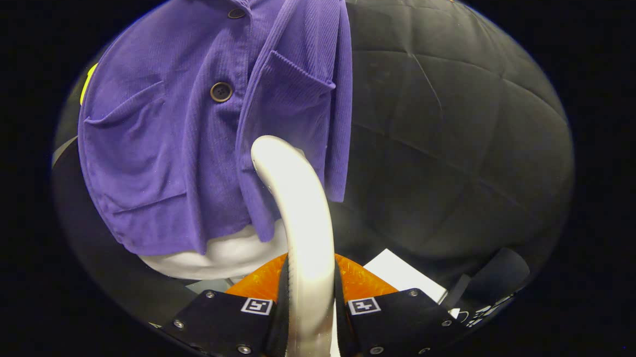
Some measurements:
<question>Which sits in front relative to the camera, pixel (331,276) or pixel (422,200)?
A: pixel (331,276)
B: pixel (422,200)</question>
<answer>A</answer>
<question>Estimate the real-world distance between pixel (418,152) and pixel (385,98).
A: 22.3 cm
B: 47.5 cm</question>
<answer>A</answer>
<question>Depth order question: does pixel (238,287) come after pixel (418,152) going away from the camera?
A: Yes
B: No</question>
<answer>B</answer>
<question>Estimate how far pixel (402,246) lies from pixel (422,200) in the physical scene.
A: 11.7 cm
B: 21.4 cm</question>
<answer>B</answer>
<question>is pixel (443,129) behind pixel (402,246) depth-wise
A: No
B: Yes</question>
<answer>A</answer>
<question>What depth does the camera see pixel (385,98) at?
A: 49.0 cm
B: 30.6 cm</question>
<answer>A</answer>
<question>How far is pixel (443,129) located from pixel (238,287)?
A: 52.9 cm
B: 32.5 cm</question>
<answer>A</answer>
